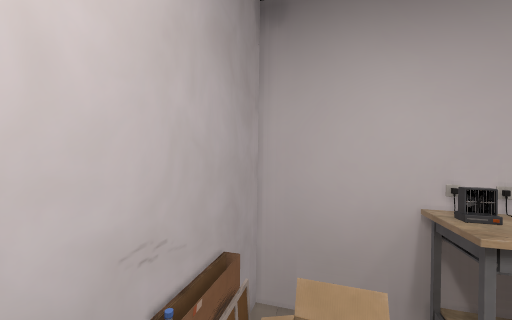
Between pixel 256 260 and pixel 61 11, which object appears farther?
pixel 256 260

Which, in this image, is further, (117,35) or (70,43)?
(117,35)

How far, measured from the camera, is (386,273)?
1700 millimetres

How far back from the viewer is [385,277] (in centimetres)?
170.2

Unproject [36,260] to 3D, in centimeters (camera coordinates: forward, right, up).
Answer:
(45.2, -43.3, -19.8)

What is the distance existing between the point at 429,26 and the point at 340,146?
103.0 centimetres

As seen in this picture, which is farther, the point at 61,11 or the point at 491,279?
the point at 491,279

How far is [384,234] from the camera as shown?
170.4 centimetres

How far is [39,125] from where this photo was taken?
45.4 cm

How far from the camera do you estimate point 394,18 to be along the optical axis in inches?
66.42

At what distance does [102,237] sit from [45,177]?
207 mm

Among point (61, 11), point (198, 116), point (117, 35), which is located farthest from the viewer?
point (198, 116)

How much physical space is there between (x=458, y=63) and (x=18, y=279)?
7.679ft

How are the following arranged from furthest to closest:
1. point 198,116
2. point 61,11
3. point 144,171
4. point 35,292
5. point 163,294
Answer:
point 198,116
point 163,294
point 144,171
point 61,11
point 35,292

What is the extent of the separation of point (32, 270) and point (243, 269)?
138.7cm

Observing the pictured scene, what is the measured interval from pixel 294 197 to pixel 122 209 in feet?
4.709

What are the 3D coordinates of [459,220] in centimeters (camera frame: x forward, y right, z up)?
(132.6, 117.7, -35.0)

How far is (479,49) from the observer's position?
1545mm

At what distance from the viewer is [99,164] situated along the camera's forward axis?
1.892ft

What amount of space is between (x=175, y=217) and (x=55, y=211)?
1.402 ft

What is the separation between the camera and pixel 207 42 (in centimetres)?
109.9

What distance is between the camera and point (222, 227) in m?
1.297

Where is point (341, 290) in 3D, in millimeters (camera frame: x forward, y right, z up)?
(1080, 403, -615)
